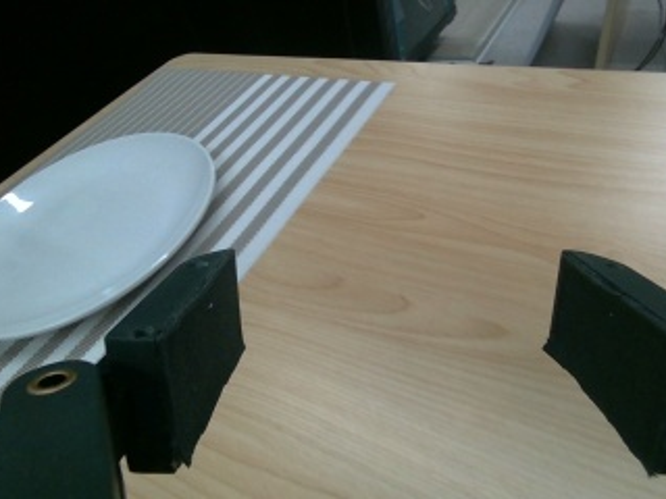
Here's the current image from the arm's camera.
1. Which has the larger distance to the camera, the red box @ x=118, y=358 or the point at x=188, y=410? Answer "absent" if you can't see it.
absent
